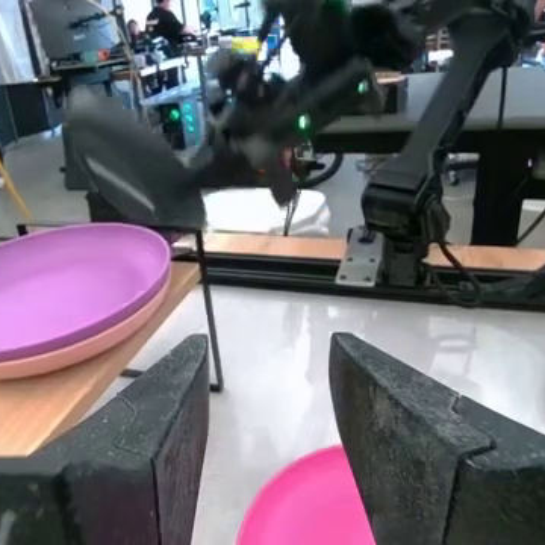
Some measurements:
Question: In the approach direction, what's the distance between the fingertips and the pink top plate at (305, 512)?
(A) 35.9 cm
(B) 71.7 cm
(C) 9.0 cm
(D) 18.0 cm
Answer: (D)

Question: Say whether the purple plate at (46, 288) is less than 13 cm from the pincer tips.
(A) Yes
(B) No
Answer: (B)

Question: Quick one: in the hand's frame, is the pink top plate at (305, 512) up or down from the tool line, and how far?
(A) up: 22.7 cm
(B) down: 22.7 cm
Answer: (B)

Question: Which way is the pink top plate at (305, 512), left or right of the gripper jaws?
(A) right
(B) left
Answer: (A)

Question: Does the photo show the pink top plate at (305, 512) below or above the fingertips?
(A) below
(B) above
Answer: (A)

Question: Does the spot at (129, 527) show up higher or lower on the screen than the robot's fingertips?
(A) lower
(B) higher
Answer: (A)

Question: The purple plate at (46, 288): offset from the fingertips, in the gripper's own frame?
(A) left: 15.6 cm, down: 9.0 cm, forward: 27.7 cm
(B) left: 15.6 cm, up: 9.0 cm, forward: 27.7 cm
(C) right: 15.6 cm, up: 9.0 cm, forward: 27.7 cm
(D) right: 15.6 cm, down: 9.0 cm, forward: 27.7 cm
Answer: (A)

